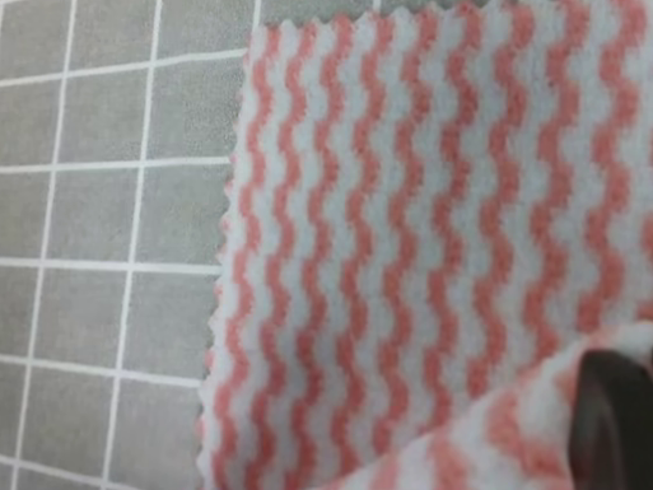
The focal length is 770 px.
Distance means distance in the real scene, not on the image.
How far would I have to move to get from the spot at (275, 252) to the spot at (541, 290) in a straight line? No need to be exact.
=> About 9 centimeters, straight-line.
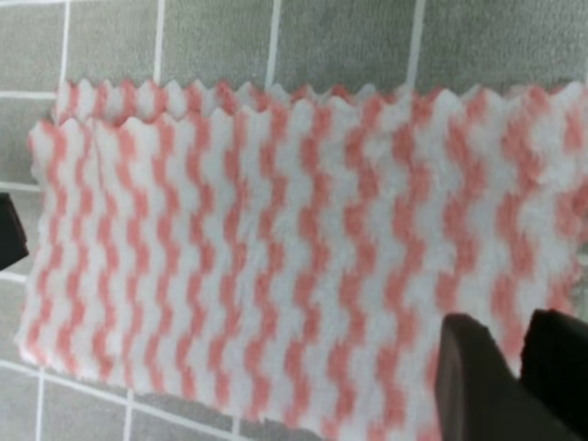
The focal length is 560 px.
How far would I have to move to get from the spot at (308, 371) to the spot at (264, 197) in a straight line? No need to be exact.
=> About 6 centimeters, straight-line.
